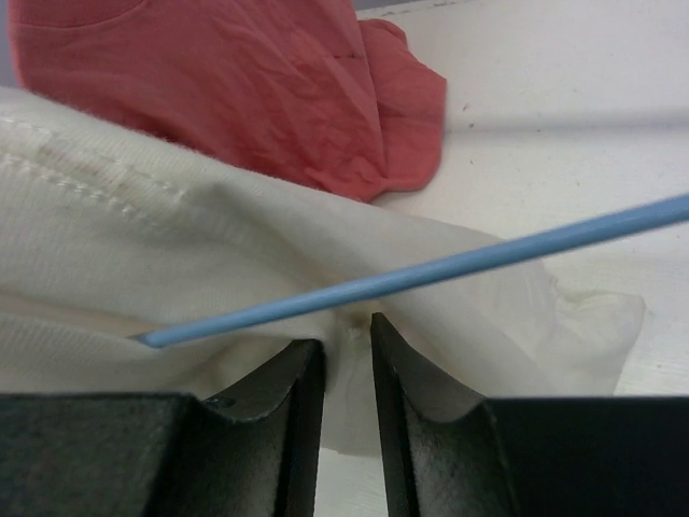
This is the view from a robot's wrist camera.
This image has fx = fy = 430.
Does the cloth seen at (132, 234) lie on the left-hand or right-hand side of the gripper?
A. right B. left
B. left
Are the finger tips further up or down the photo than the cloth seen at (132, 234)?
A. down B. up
A. down
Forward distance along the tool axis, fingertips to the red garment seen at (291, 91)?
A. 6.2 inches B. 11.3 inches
B. 11.3 inches
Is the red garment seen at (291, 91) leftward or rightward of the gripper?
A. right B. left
B. left
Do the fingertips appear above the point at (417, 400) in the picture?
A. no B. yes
B. yes
